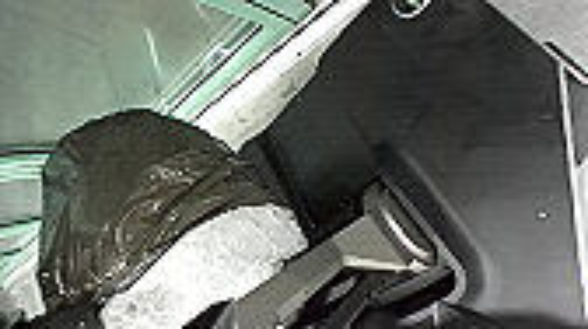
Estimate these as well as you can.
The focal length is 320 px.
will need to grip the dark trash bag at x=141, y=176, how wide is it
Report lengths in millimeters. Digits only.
235
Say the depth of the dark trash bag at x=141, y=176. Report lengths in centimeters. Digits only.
34.6
